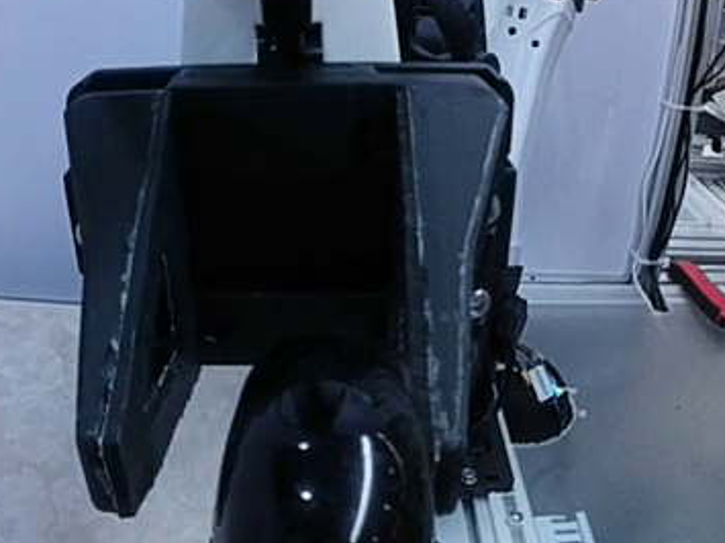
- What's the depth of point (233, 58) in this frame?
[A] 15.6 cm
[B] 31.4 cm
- A
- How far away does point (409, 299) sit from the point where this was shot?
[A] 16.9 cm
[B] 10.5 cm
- B
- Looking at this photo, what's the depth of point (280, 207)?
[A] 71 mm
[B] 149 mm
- B
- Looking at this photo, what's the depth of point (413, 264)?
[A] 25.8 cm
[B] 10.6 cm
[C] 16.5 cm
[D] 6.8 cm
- B
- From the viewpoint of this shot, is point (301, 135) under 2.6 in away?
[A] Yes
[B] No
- B
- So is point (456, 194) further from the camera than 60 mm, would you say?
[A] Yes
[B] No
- A
